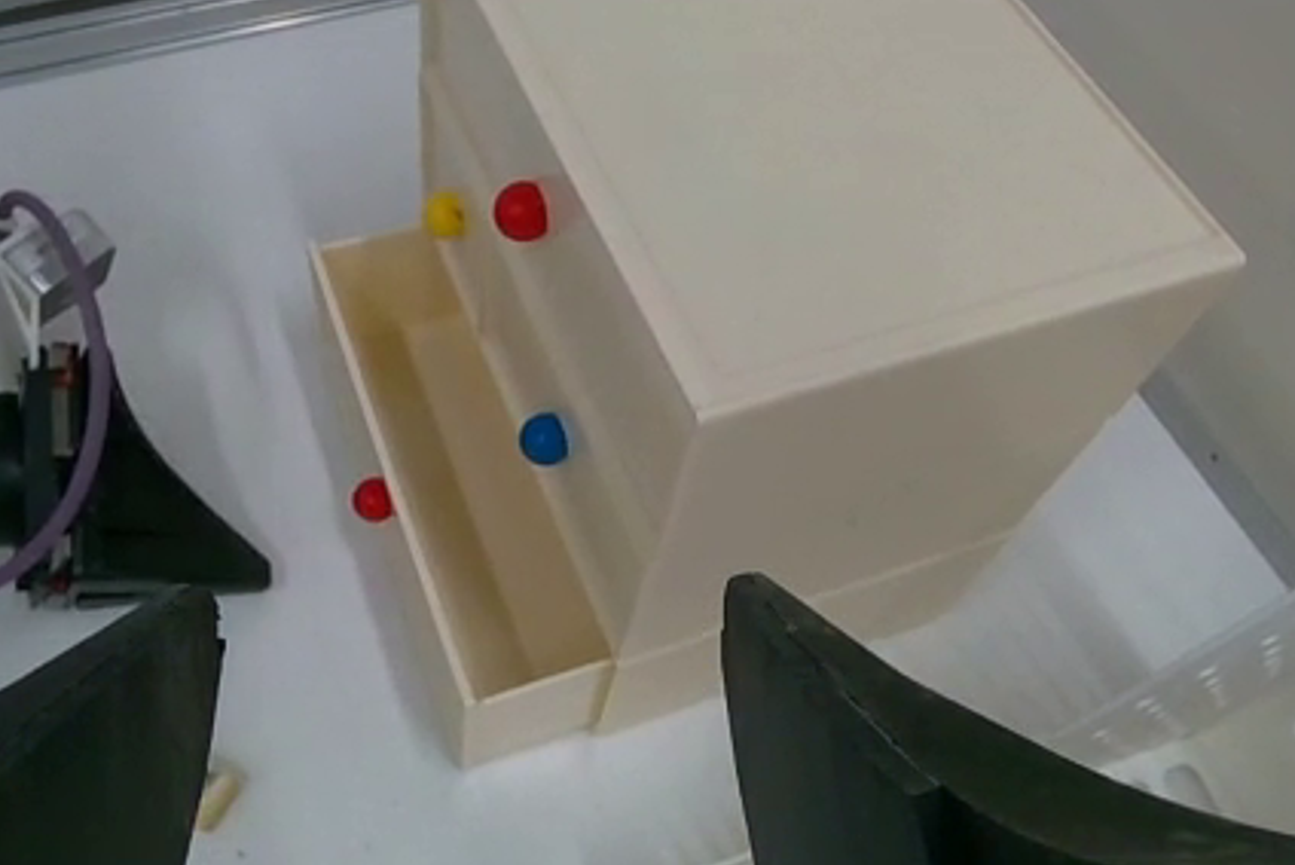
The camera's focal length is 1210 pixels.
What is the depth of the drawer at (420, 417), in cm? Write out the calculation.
Real size ≈ 22.9 cm
Opposite edges: (352, 242), (545, 737)
Size in pixels = √((545 - 352)² + (737 - 242)²) = 531 px
Distance from the camera = focal length × real size / size in pixels = 1210 × 22.9 / 531 = 52.2 cm
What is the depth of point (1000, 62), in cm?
36.9
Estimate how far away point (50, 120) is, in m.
0.668
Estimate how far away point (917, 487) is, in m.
0.385
